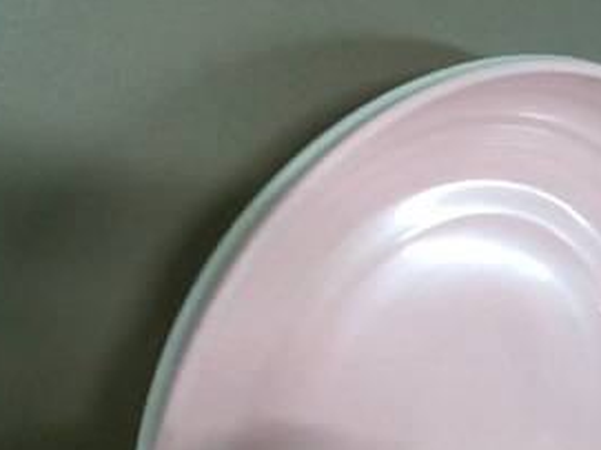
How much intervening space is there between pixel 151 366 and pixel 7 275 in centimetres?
4.0

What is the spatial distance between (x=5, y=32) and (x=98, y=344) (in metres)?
0.07

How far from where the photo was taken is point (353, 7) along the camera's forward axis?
20.7 centimetres

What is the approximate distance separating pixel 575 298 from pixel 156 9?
140mm

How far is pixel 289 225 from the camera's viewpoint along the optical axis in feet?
0.63

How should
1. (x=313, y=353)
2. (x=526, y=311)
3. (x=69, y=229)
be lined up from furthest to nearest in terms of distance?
(x=526, y=311) > (x=313, y=353) > (x=69, y=229)

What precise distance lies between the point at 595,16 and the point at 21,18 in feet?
0.51

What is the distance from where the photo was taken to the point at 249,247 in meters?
0.18

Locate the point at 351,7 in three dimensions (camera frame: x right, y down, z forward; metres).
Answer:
(0.012, -0.052, 0.206)

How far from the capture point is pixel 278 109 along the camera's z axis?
20.3cm

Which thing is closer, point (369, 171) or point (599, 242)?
point (369, 171)

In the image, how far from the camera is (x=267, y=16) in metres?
0.20

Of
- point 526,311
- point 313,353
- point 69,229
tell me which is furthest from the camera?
point 526,311

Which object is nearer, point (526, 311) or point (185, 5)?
point (185, 5)

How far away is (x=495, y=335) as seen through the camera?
0.770ft

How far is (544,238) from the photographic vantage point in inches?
9.26

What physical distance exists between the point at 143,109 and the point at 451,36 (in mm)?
84

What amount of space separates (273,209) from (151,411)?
51mm

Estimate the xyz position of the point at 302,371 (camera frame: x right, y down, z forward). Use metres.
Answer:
(0.000, 0.035, 0.208)

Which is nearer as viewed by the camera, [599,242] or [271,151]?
[271,151]

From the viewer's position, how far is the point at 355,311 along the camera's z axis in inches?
8.39

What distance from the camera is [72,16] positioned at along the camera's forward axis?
0.18m

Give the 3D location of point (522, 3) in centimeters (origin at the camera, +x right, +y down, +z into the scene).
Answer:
(5.9, -5.9, 22.9)
